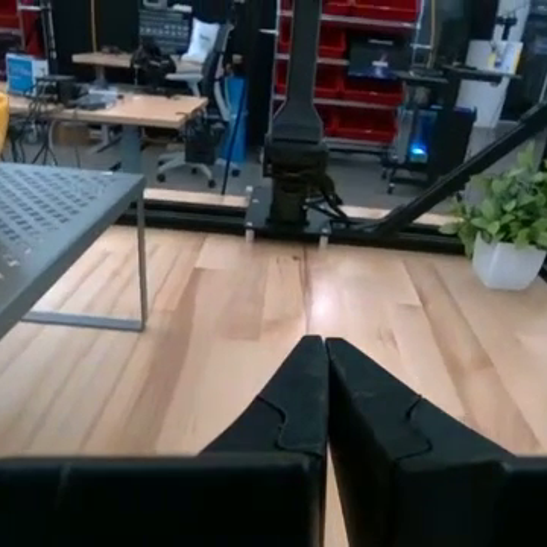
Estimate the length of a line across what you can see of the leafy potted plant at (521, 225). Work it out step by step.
True span ≈ 12.3 cm
Edge pixels: (490, 174), (543, 259)
Span in pixels = √((543 - 490)² + (259 - 174)²) = 100 px
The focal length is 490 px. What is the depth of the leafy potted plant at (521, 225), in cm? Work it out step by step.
Depth = focal length × true span / span in pixels = 490 × 12.3 / 100 = 60.3 cm
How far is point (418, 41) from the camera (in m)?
4.061
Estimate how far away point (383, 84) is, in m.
4.233
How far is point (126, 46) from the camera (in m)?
4.496
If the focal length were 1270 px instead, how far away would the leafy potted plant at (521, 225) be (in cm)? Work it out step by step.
Depth = focal length × true span / span in pixels = 1270 × 12.3 / 100 = 156.2 cm
